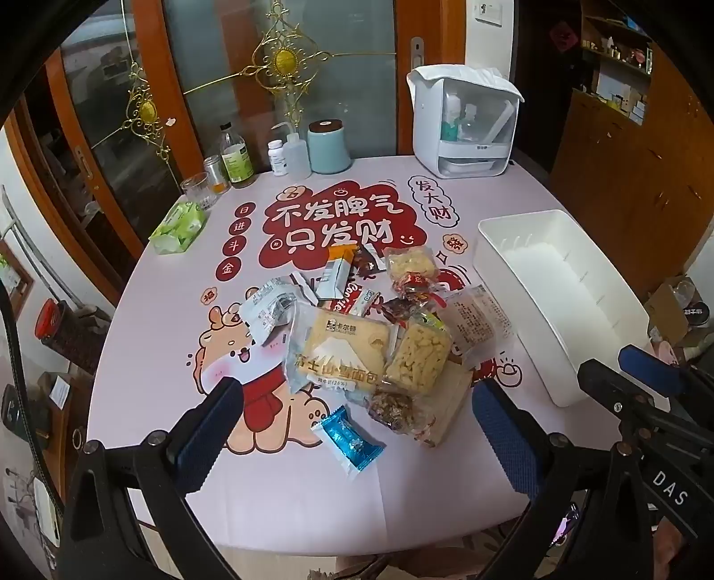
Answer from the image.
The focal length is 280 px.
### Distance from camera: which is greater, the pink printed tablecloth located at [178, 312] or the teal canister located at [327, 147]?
The teal canister

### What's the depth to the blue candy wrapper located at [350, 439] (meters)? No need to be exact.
~0.28 meters

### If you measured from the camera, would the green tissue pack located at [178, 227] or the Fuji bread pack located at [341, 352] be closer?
The Fuji bread pack

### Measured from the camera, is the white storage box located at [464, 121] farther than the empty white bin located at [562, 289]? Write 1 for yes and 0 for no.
1

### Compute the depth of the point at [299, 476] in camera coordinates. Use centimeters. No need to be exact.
~28 centimeters

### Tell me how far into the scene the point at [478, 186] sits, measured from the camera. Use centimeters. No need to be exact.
~62 centimeters

